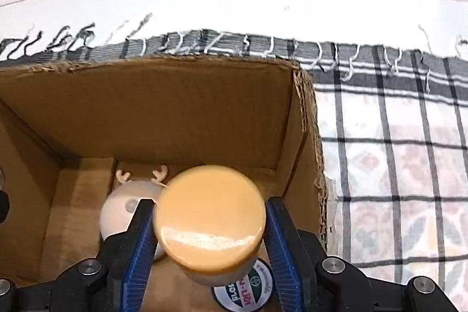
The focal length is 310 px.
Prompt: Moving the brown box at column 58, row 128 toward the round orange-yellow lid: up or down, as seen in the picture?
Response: down

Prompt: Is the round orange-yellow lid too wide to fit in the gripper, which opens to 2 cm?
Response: yes

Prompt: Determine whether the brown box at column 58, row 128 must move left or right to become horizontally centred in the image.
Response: right

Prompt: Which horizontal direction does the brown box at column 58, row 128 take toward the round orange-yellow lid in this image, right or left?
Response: right

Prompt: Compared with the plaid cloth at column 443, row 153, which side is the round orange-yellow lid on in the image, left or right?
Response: left

